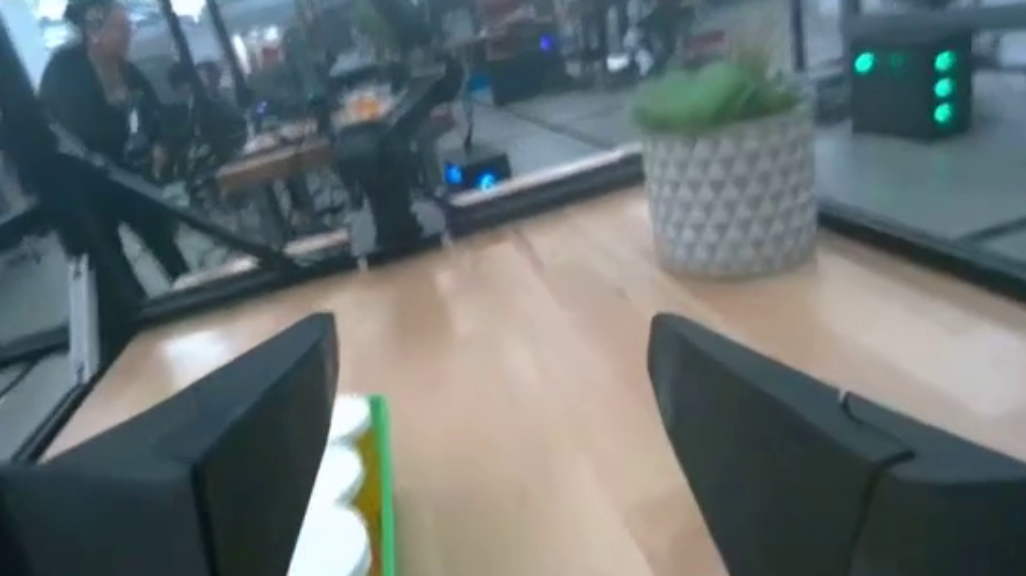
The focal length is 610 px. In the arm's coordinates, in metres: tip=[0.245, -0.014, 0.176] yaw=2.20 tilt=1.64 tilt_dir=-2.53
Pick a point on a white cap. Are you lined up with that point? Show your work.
White cap: at (328, 537)
Spot straight below the gripper: below the image
Error right in the image ≈ -0.089 m
Error up in the image ≈ 0.103 m
Image right, in the arm's axes = (cos(yaw), sin(yaw)) = (cos(2.20), sin(2.20)) = (-0.589, 0.808)
Image up, in the arm's axes = (-sin(yaw), cos(yaw)) = (-0.808, -0.589)
Move = error right · image right + error up · image up = -0.089 · (-0.589, 0.808) + 0.103 · (-0.808, -0.589) = (-0.031, -0.133) m
Target = tip + move = (0.245, -0.014) + (-0.031, -0.133) = (0.214, -0.147) m
Distance to move = √((-0.031)² + (-0.133)²) = 0.137 m
Lined up (within 0.02 m)? 0.137 ≥ 0.02, so no
